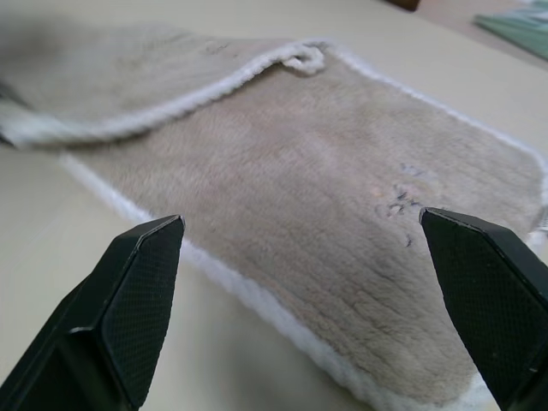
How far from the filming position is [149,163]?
0.619ft

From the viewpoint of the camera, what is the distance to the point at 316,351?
0.429 ft

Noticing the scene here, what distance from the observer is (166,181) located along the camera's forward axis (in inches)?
7.15

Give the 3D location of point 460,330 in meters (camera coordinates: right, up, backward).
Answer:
(0.046, -0.030, -0.080)

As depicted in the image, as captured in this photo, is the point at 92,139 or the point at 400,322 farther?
the point at 92,139

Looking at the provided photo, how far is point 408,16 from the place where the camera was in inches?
15.98

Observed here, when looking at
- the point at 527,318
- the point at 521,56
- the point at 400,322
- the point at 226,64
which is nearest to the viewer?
the point at 527,318

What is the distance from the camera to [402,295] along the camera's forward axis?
0.145m

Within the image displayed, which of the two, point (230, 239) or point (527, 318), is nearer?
point (527, 318)

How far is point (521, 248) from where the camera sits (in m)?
0.069

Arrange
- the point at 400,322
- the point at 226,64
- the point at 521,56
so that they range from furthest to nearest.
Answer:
the point at 521,56 > the point at 226,64 > the point at 400,322

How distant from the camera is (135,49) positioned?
0.889 ft

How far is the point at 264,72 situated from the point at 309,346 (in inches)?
8.22

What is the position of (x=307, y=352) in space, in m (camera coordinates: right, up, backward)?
(0.015, -0.057, -0.131)

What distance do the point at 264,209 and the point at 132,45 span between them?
199 mm

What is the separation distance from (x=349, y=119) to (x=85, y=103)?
6.97 inches

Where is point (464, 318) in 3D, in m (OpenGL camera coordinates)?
(0.046, -0.027, -0.079)

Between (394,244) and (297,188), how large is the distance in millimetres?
58

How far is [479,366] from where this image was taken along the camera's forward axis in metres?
0.072

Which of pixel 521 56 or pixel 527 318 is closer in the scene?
pixel 527 318

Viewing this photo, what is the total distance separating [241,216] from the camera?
0.170m

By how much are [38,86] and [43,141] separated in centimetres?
6.0

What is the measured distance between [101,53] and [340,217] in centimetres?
22.7
